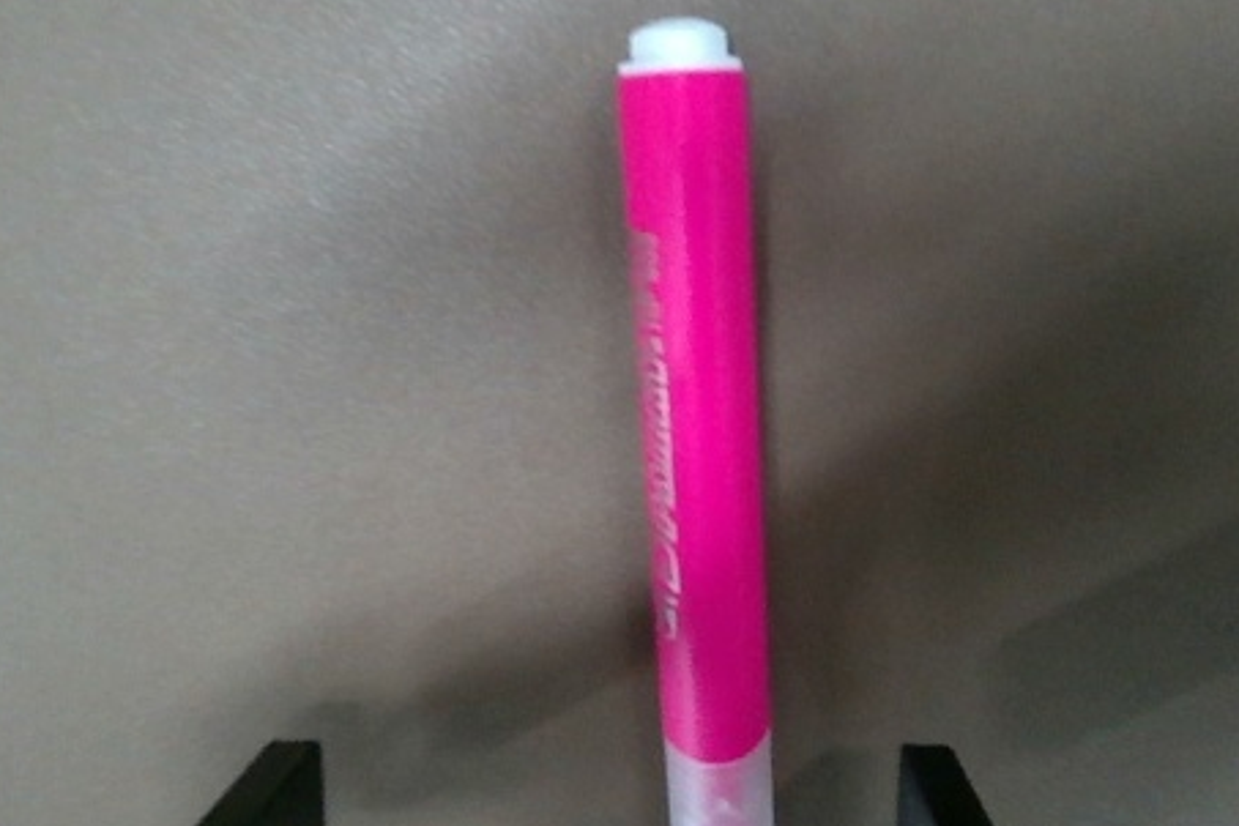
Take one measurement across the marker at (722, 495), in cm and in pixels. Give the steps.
True size ~ 1.4 cm
Edge pixels: (650, 500), (765, 493)
Size in the image = sqrt((765 - 650)**2 + (500 - 493)**2) = 115 px
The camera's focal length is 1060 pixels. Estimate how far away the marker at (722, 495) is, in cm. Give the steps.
Depth = focal length * true size / size in the image = 1060 * 1.4 / 115 = 12.9 cm
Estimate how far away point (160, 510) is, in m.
0.143
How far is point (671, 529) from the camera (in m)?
0.133
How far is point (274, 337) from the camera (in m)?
0.137
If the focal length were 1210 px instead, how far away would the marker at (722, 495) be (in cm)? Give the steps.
Depth = focal length * true size / size in the image = 1210 * 1.4 / 115 = 14.7 cm
